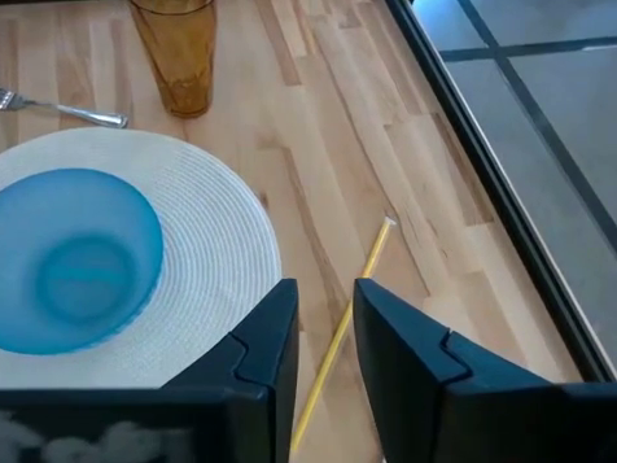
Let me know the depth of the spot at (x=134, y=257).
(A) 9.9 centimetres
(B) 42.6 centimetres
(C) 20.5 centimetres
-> (B)
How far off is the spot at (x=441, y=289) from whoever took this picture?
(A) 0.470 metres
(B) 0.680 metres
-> (A)
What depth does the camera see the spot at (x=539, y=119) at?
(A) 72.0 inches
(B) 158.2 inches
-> (A)
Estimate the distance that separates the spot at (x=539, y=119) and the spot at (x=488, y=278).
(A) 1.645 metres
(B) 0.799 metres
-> (A)
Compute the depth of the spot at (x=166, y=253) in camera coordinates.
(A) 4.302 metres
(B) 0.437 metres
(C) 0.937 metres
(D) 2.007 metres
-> (B)
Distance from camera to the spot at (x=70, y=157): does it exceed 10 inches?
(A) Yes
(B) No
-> (A)
